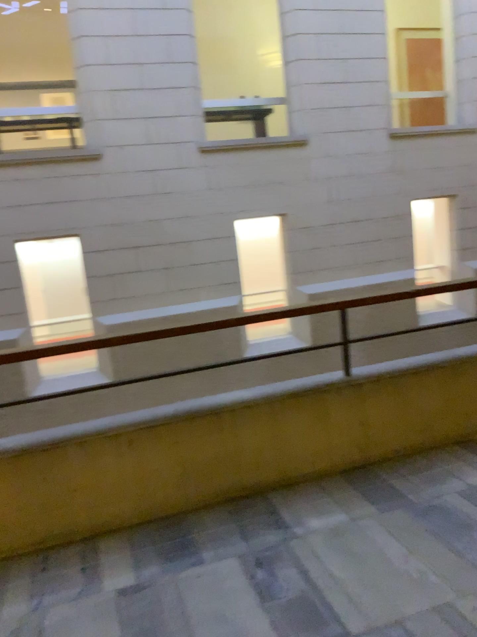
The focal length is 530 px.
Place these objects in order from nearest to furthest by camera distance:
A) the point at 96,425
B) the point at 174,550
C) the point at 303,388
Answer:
the point at 174,550, the point at 96,425, the point at 303,388

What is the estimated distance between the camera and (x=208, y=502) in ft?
8.82

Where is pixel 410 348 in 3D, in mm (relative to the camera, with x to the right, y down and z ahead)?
(1026, 219, 3152)

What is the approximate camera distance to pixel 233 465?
2762 millimetres

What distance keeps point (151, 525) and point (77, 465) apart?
1.51 feet

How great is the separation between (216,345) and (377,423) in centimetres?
103

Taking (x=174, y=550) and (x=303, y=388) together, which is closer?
(x=174, y=550)

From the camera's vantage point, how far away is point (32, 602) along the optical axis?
209cm

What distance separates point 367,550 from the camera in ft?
7.13

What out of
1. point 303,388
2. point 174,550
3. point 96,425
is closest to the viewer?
point 174,550

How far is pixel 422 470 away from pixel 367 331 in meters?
0.80

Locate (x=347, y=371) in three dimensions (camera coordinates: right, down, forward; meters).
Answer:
(0.63, 0.34, 3.01)

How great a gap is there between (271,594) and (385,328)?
1.64 metres

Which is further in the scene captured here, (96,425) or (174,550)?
(96,425)

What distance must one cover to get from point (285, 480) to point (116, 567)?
982 millimetres

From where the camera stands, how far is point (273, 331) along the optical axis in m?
2.87

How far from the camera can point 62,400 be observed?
2660 millimetres

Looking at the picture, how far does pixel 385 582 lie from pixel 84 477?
141 cm

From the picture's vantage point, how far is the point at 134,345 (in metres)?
2.64

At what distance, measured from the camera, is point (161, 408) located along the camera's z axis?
265 cm

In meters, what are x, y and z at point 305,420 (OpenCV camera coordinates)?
(0.37, 0.59, 2.86)

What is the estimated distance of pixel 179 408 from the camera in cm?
264
